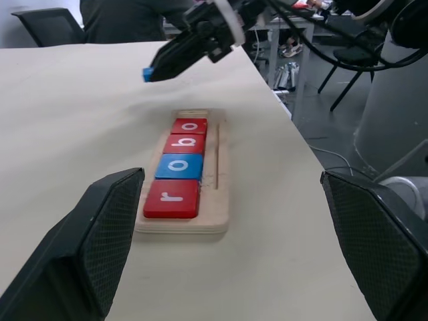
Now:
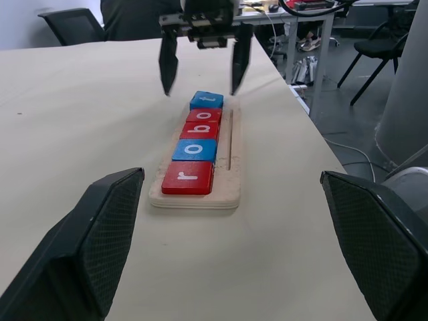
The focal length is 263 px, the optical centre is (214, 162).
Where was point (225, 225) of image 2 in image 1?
[213, 253]
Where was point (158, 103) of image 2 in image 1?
[140, 112]
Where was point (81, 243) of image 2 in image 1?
on the gripper
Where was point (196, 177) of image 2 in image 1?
[181, 198]
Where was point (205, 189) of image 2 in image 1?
[191, 212]
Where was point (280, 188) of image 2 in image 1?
[271, 209]
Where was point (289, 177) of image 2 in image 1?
[279, 196]
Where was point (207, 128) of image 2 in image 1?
[193, 141]
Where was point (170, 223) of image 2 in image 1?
[153, 251]
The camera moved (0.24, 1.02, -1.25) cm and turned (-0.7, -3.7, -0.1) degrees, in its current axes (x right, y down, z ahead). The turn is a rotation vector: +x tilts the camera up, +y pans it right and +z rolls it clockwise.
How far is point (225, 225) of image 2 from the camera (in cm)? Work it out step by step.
Same point in image 1: (213, 253)
Lens distortion: small
Corrected for the turn = (213, 253) rotated by (0.7, 3.7, 0.1) degrees = (230, 250)
Disparity in y = 250 - 225 = 25 px
Pixels from centre = 250 - 162 = 88 px
Depth = (focal length × move down - pixels from centre × move ahead) / disparity = (263 × 1.02 - 88 × (-1.25)) / 25 = (268.26 - (-110)) / 25 = 378.26 / 25 = 15.1 cm
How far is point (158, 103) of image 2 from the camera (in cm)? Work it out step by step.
Same point in image 1: (140, 112)
Lens distortion: small
Corrected for the turn = (140, 112) rotated by (0.7, 3.7, 0.1) degrees = (158, 109)
Disparity in y = 109 - 103 = 6 px, too small to triangulate
Estimated depth ≈ 31.4 cm
